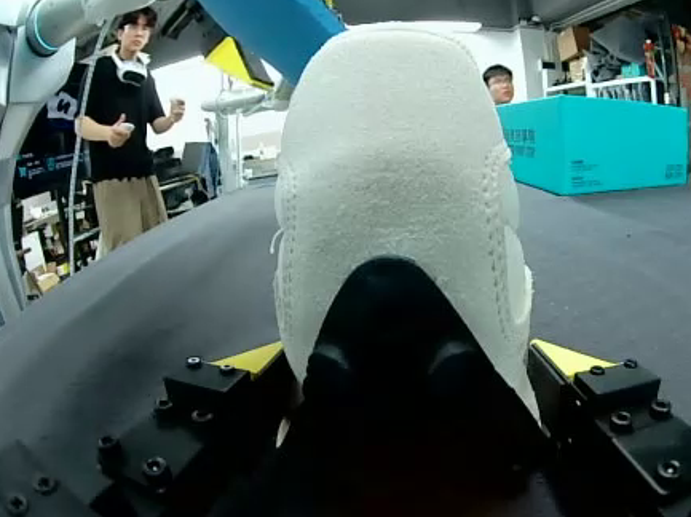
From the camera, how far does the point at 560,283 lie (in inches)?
7.00

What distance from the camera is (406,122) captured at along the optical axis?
61mm

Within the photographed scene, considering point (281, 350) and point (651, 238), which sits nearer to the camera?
point (281, 350)

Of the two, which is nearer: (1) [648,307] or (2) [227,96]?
(1) [648,307]

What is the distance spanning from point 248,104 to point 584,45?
4.554 metres

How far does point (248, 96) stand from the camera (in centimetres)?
175.8

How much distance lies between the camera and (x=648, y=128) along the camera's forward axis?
12.63 inches

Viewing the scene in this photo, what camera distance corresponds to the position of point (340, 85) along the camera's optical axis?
65 millimetres

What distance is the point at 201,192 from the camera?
2325 mm

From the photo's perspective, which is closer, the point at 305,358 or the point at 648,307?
the point at 305,358

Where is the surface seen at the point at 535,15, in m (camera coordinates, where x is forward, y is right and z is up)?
(3.584, 2.791, 3.817)

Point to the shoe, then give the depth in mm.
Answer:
(398, 184), 62 mm

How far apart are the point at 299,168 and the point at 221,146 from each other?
2.245 metres

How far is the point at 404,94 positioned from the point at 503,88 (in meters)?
2.062

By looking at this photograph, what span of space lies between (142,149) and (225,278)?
1491mm

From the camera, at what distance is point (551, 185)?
40.0cm

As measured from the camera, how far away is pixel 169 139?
4.794 metres

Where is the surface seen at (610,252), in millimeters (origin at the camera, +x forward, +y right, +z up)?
(196, 197, 0)
